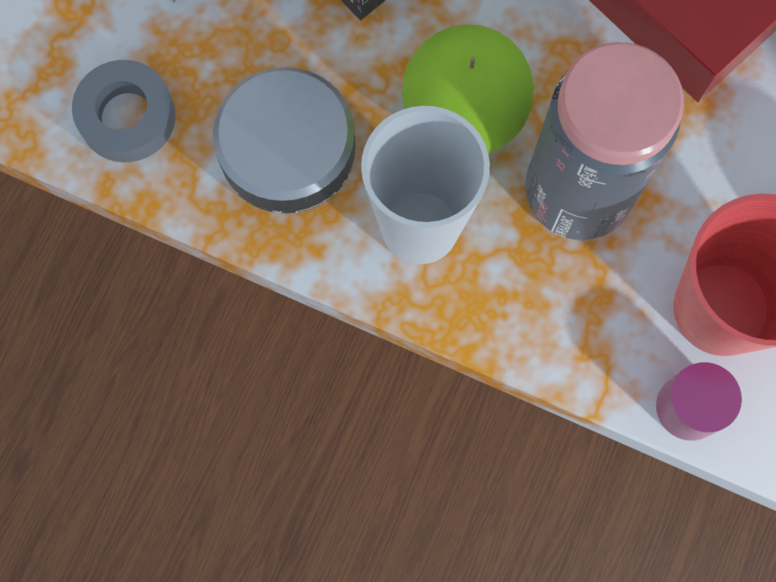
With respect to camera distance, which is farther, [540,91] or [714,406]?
[540,91]

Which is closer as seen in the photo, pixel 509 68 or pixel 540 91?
pixel 509 68

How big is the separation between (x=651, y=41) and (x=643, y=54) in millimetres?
150

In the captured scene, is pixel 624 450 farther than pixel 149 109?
Yes

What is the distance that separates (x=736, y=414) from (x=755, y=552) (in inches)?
28.67

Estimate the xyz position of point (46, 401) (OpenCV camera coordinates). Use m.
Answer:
(-0.386, 0.125, 1.391)

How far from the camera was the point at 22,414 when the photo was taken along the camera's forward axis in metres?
1.388

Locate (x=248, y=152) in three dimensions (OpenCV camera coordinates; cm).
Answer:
(-8.3, -8.2, 73.1)

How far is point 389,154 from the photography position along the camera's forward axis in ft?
2.258

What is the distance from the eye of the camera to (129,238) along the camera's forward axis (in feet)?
4.713

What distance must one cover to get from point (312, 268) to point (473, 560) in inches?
27.13

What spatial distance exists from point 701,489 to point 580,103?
2.795 feet

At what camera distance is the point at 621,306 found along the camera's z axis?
745 mm

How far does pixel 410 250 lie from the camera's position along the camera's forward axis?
2.329 feet

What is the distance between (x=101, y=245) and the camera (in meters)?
1.435

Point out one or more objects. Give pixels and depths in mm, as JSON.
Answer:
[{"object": "cylinder", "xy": [699, 402], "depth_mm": 691}, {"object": "can", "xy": [285, 139], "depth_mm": 733}]

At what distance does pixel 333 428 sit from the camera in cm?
138.4

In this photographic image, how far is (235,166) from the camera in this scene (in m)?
0.729
